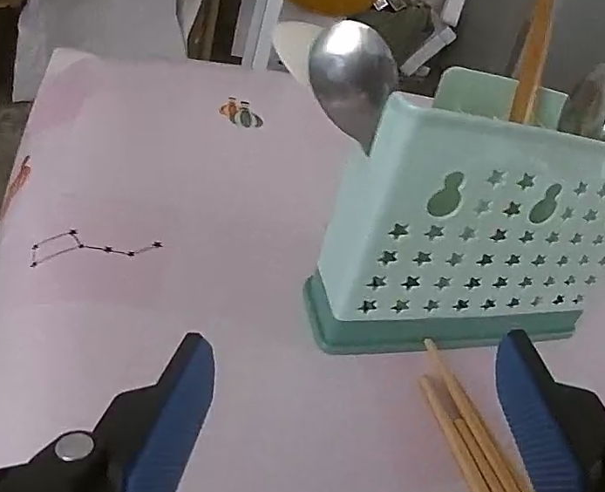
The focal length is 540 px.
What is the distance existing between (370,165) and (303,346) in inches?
4.11

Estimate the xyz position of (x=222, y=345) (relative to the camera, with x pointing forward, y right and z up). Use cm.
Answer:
(26.5, -4.0, -5.0)

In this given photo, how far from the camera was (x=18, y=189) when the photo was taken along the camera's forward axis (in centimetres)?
33.9

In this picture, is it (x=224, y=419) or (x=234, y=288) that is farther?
(x=234, y=288)

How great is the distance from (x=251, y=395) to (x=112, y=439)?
0.17 meters

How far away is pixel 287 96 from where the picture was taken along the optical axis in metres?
0.52

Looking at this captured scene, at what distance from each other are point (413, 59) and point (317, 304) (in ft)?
6.47

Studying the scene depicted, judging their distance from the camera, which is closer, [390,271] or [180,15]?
[390,271]

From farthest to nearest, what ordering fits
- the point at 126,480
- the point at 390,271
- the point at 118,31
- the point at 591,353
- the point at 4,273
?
1. the point at 118,31
2. the point at 591,353
3. the point at 4,273
4. the point at 390,271
5. the point at 126,480

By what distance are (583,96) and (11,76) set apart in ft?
4.87

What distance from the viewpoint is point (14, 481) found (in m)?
0.07

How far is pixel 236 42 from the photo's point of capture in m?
1.66

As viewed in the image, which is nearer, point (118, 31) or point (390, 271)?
point (390, 271)

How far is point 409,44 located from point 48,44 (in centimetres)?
134.9

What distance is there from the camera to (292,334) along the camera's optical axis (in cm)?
28.1

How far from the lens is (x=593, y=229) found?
0.857 feet

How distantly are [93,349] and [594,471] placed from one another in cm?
22.6

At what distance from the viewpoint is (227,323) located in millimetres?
277

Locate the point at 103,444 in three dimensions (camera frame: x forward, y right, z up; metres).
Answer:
(0.081, -0.034, -0.033)

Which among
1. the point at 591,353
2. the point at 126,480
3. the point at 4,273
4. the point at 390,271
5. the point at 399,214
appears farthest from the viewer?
the point at 591,353

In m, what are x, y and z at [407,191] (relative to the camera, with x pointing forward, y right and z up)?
(0.218, 0.043, 0.022)

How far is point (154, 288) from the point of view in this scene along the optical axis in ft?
0.93

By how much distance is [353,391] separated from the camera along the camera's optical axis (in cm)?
26.0
